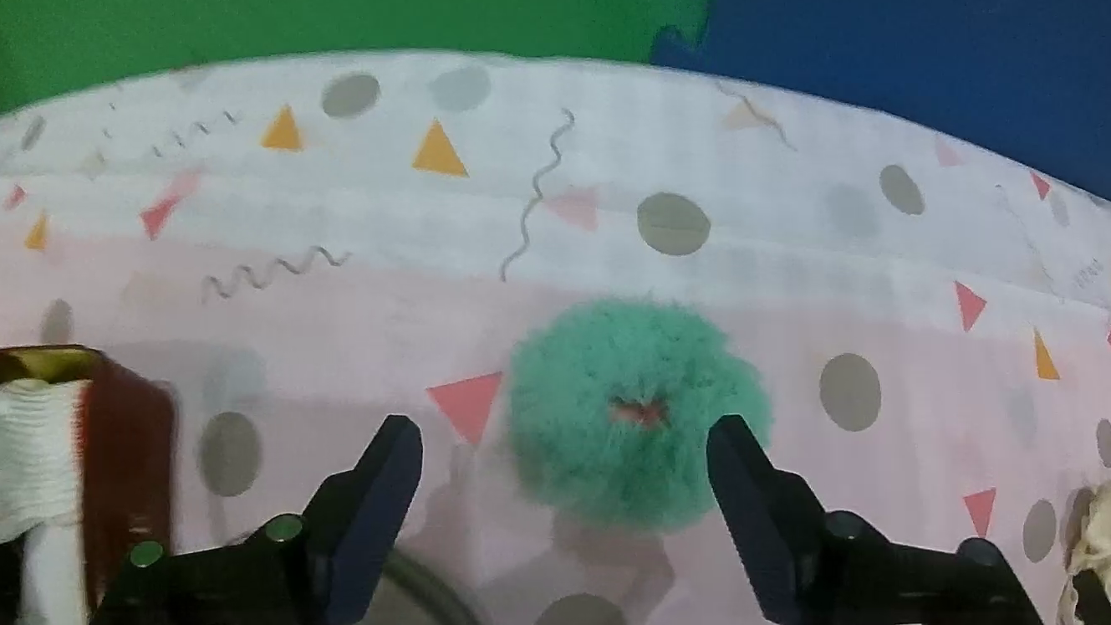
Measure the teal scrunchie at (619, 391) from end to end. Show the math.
Physical span ≈ 7.1 cm
Endpoints: (628, 526), (647, 303)
Span in pixels = sqrt((647 - 628)^2 + (526 - 303)^2) = 224 px
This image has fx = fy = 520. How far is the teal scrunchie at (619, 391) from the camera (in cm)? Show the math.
Depth = focal length * physical span / span in pixels = 520 * 7.1 / 224 = 16.5 cm
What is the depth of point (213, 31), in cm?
23.0
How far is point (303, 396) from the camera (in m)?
0.17
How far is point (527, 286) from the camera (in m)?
0.20
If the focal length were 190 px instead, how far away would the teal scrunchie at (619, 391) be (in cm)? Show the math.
Depth = focal length * physical span / span in pixels = 190 * 7.1 / 224 = 6.0 cm
